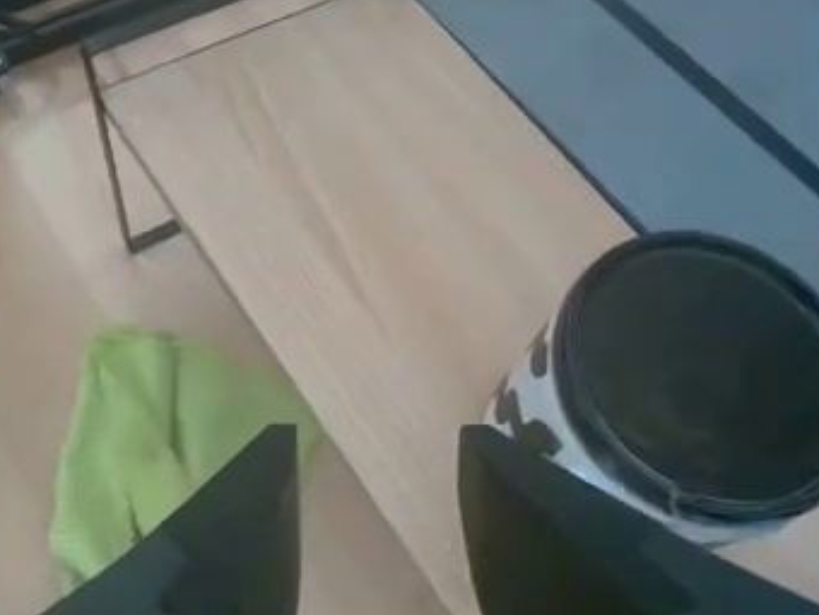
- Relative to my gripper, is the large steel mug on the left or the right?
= right
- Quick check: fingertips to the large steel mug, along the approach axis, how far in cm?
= 13.9
